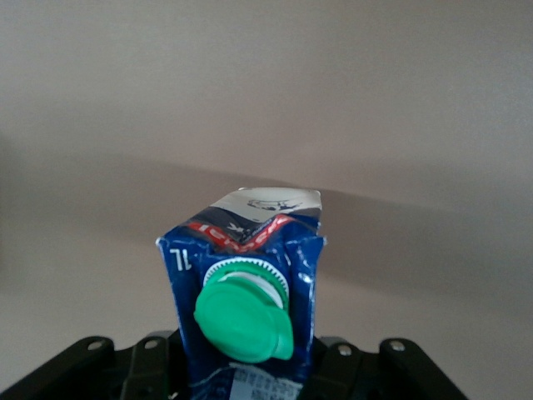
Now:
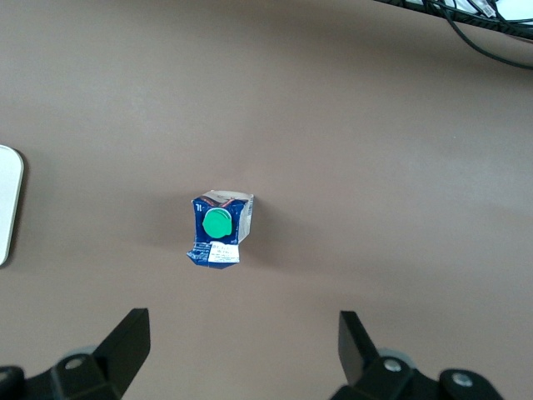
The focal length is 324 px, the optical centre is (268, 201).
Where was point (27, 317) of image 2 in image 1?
[26, 348]
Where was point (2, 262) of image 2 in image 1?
out of view
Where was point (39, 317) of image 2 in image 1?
[39, 350]
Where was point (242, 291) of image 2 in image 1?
hidden
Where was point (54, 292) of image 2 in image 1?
[50, 321]
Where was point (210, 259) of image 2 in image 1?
out of view
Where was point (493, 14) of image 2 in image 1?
out of view
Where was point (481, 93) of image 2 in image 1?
out of view
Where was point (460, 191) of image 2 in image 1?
out of view
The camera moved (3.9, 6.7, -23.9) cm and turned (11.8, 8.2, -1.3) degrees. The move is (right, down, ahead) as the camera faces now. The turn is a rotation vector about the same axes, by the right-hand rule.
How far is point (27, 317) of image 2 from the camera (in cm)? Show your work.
In image 1: (26, 348)
Lens distortion: small
Without the rotation = (26, 348) rotated by (-11.8, -8.2, 1.3) degrees = (-104, 461)
Parallax in y = 461 - 317 = 144 px
Pixels from centre = 461 - 201 = 260 px
Depth = (focal length · move down - pixels from centre · move ahead) / parallax = (324 · 6.7 - 260 · (-23.9)) / 144 = (2170.8 - (-6214)) / 144 = 8384.8 / 144 = 58.2 cm
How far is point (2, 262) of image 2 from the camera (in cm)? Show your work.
In image 1: out of view, so can't triangulate
Depth ≈ 56.0 cm
